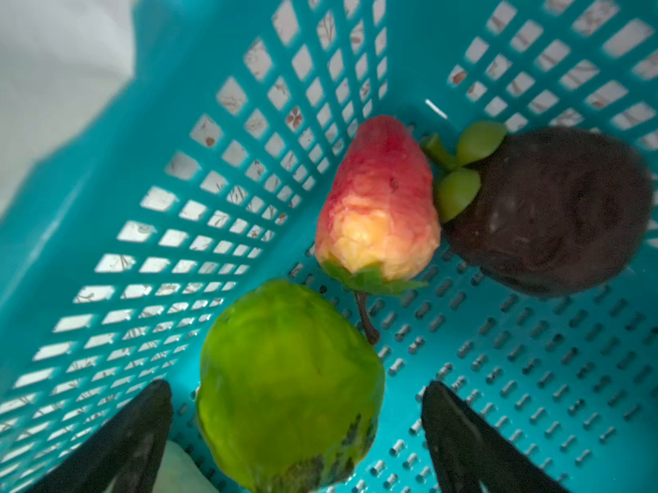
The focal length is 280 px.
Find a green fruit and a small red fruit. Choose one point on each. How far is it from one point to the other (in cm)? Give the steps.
Green fruit: at (281, 341), depth ~ 8.9 cm
Small red fruit: at (376, 200), depth ~ 8.8 cm
Gap across the image ~ 5.2 cm
Depth gap = 8.9 - 8.8 = 0.1 cm
Total distance = sqrt(gap across the image**2 + depth gap**2) = sqrt(5.2**2 + 0.1**2) = 5.2 cm
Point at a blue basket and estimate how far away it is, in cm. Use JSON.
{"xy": [77, 214], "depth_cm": 5.9}
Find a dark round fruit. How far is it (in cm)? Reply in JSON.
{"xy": [547, 214], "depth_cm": 8.6}
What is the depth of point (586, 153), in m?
0.084
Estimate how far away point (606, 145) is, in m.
0.084
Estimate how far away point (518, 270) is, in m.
0.094
